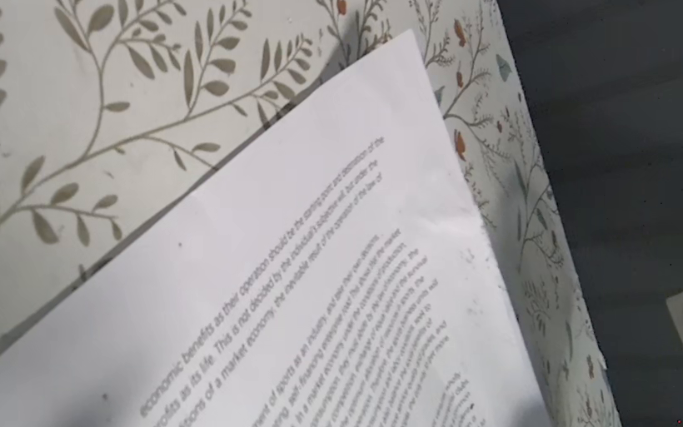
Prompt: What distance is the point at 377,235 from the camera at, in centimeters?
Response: 22.4 centimeters

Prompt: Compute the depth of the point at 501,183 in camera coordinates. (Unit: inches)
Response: 14.7 inches

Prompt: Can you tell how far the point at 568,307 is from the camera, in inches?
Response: 18.0 inches

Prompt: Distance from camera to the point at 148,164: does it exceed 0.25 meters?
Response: no

